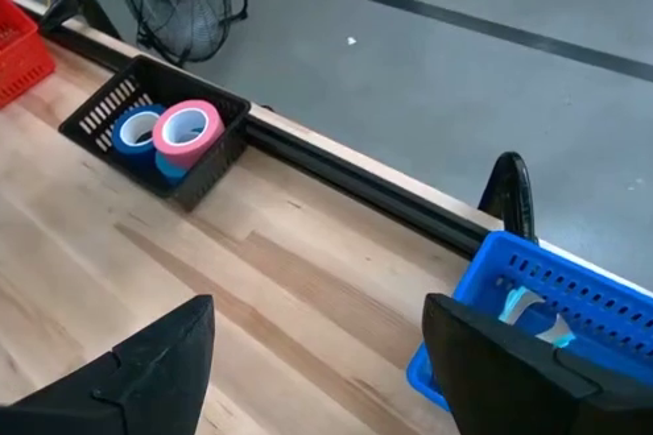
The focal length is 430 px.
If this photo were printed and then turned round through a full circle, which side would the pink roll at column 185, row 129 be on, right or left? Left.
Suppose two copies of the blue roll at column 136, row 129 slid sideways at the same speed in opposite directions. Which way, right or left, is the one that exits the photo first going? Left.
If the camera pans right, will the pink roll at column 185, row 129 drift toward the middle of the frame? No.
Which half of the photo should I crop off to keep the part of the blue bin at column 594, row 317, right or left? Left.
